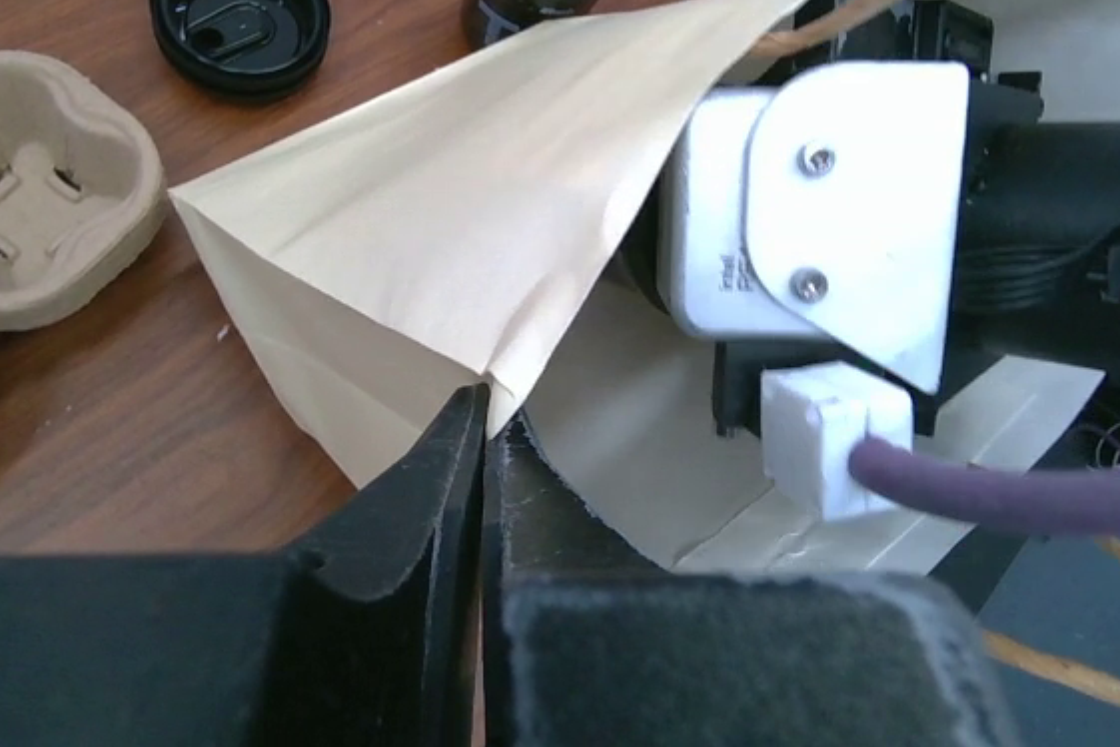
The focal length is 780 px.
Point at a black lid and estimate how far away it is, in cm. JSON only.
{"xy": [242, 16], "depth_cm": 41.8}
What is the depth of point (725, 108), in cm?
12.3
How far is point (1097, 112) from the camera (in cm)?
20.5
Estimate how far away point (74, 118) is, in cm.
33.0
